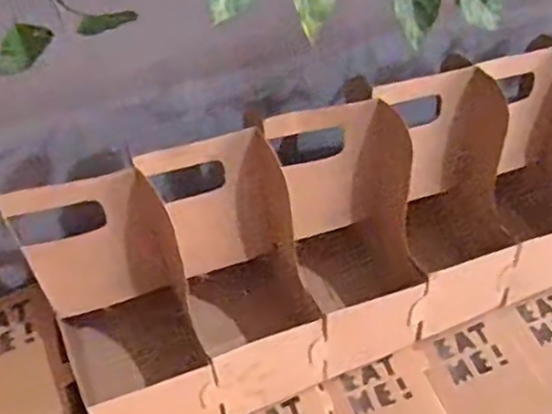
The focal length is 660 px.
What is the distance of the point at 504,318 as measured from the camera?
62.0 centimetres

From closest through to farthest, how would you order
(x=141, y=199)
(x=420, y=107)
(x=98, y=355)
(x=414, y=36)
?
1. (x=414, y=36)
2. (x=141, y=199)
3. (x=420, y=107)
4. (x=98, y=355)

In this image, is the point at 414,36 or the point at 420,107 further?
the point at 420,107

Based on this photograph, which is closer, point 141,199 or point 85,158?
point 141,199

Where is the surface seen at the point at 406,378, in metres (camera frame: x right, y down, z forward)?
(0.117, 0.154, 0.585)

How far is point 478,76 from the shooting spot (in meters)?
0.529

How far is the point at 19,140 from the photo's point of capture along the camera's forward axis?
1.840ft

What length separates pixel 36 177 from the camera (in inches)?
22.78

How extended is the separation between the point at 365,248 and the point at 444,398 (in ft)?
0.493

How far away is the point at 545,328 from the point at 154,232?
372mm

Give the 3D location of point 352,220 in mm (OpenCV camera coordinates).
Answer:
(69, 12, 588)

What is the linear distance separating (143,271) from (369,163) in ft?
0.654

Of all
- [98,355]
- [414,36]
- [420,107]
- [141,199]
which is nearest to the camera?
[414,36]

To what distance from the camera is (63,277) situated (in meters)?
0.524

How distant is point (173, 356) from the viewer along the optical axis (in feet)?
2.080

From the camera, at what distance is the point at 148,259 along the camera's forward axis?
53.8 cm

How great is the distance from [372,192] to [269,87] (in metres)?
0.145

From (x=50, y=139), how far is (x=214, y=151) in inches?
6.20

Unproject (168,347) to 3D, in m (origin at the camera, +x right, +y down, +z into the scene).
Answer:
(-0.098, 0.131, 0.635)

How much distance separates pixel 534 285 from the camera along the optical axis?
734 mm

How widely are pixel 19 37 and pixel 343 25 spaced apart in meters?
0.320

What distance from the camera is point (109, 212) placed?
0.511 metres
